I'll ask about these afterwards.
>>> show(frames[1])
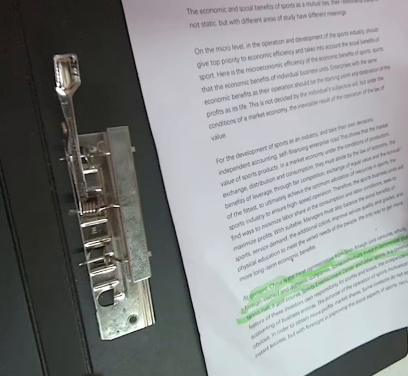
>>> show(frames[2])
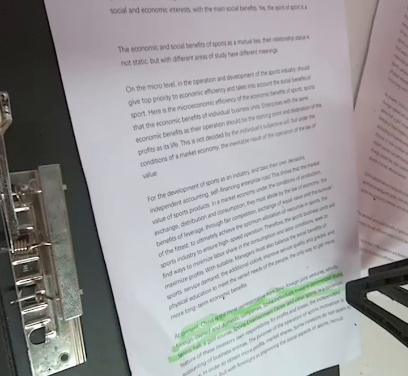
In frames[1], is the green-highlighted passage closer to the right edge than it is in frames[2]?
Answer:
yes
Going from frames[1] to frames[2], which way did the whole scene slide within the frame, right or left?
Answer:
left
